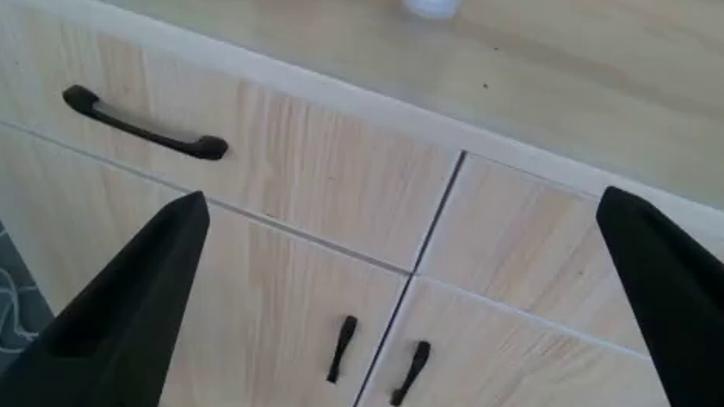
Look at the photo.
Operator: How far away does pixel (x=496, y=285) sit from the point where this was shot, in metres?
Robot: Depth: 0.391 metres.
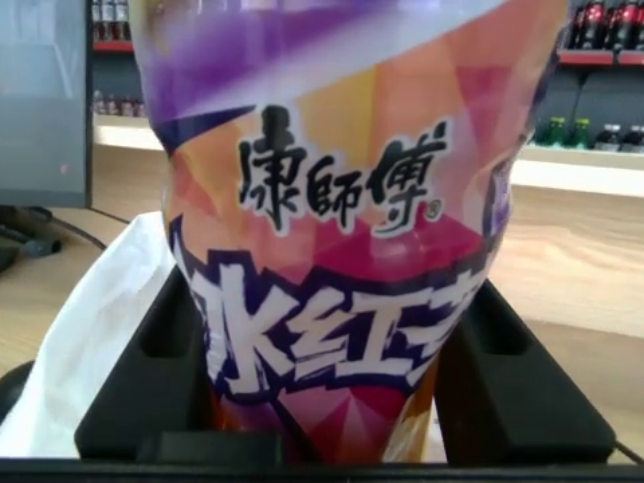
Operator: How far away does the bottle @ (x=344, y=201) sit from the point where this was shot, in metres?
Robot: Depth: 0.057 metres.
